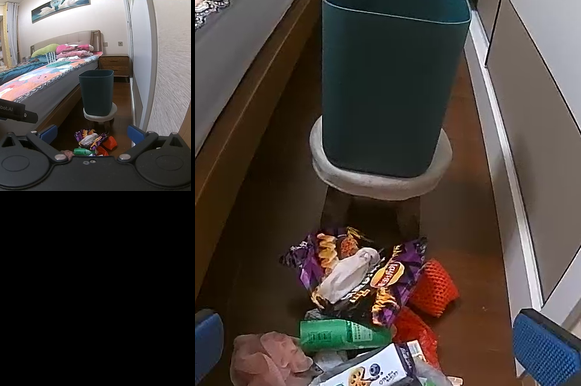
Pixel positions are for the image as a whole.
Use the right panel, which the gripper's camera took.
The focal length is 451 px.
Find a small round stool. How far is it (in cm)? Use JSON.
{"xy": [380, 185], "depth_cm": 81.2}
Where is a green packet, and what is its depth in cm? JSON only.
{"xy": [341, 335], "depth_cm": 62.3}
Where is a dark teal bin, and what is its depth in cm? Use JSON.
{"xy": [395, 76], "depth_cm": 66.6}
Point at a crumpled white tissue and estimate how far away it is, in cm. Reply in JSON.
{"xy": [350, 274], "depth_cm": 70.4}
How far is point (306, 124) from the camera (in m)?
1.110
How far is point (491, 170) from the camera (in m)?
1.037
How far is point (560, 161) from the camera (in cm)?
68.8
